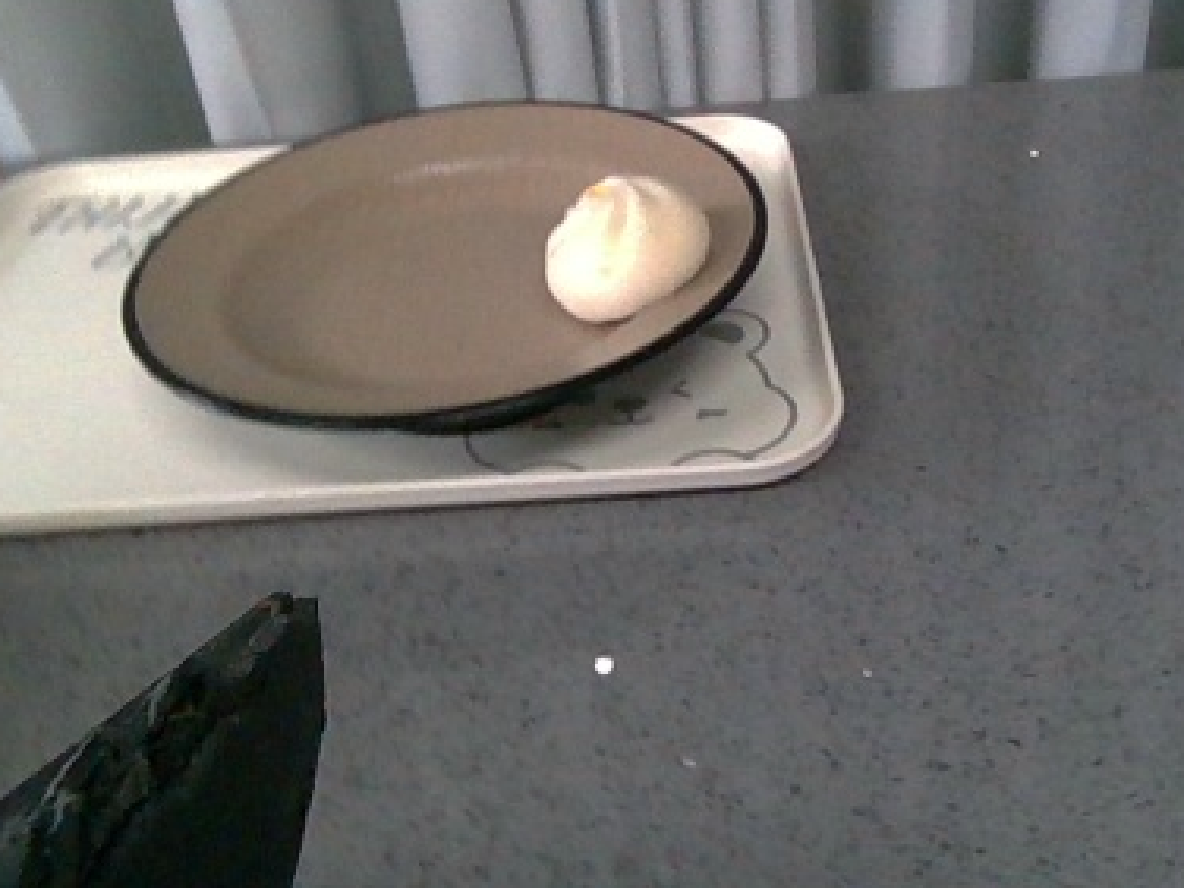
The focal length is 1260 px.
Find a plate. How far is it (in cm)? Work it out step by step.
Pixel: (357, 281)
Edges: (136, 267), (751, 267)
Size in pixels = 751 − 136 = 615 px
True size ≈ 22.9 cm
Depth = focal length × true size / size in pixels = 1260 × 22.9 / 615 = 46.9 cm
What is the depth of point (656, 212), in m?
0.432
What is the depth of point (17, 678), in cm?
36.2
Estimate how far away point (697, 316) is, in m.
0.403
